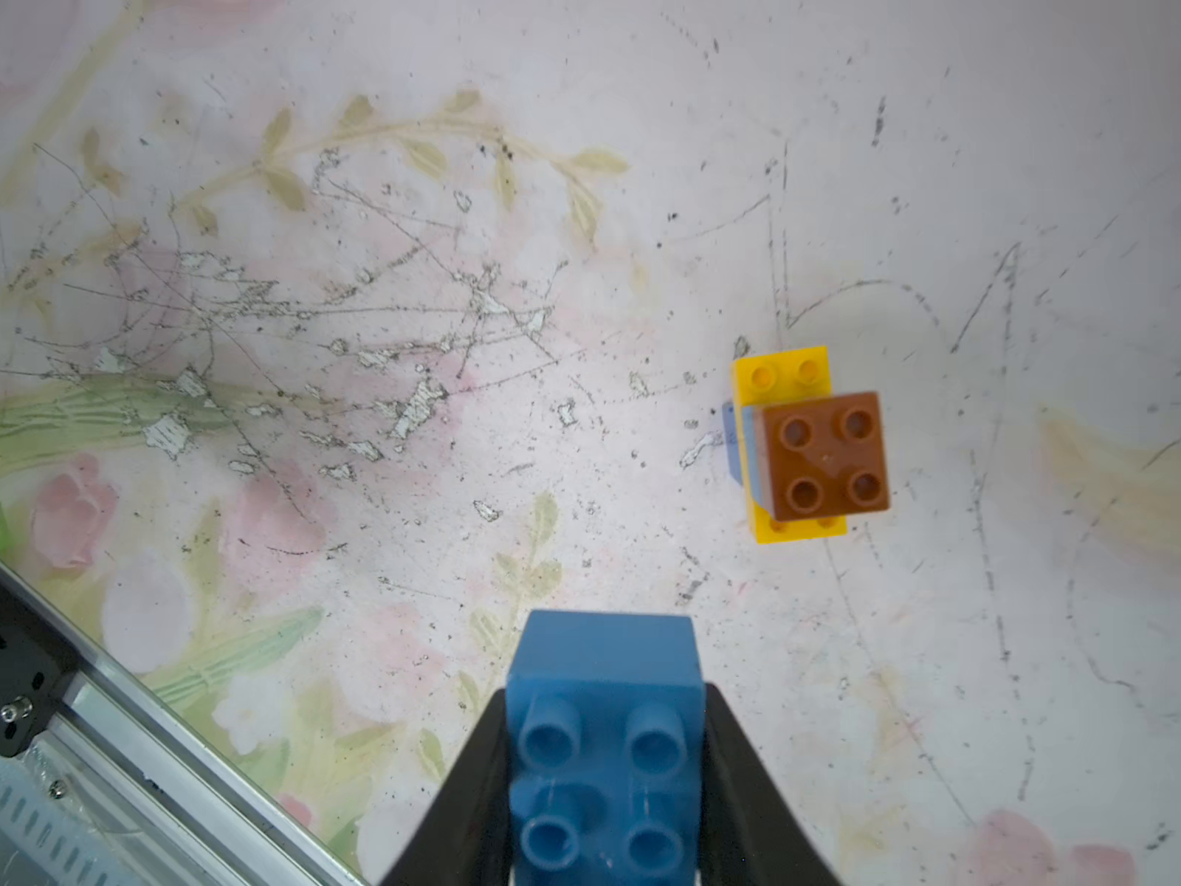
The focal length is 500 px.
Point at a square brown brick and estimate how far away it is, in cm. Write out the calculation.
Location: (818, 438)
Opposite edges: (758, 464), (883, 450)
Span in pixels = sqrt((883 - 758)**2 + (464 - 450)**2) = 126 px
Real span ~ 3.4 cm
Distance = focal length * real span / span in pixels = 500 * 3.4 / 126 = 13.5 cm
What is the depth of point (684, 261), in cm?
23.5
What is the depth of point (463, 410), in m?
0.254
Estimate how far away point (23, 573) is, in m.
0.294
